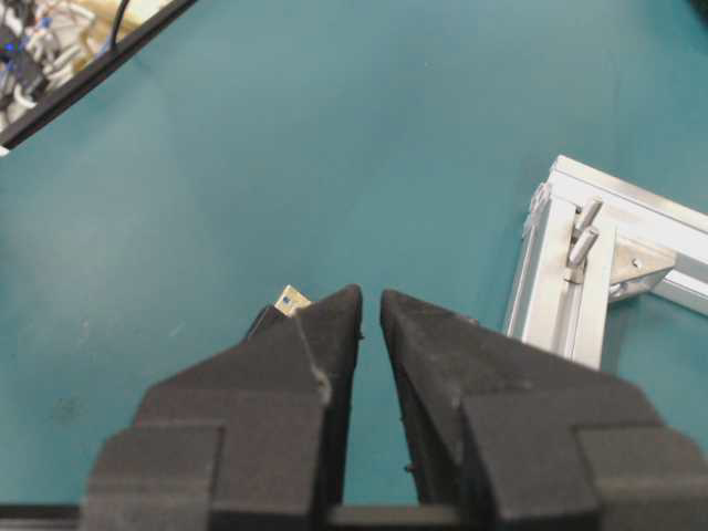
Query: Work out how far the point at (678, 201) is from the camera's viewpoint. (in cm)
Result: It's roughly 38 cm from the lens.
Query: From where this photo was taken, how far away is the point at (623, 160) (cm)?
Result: It's about 39 cm away.
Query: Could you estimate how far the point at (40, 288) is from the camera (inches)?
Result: Depth: 10 in.
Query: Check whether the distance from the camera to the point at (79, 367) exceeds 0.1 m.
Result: Yes
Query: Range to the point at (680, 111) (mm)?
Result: It's about 432 mm away.
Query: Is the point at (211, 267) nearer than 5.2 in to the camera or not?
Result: No
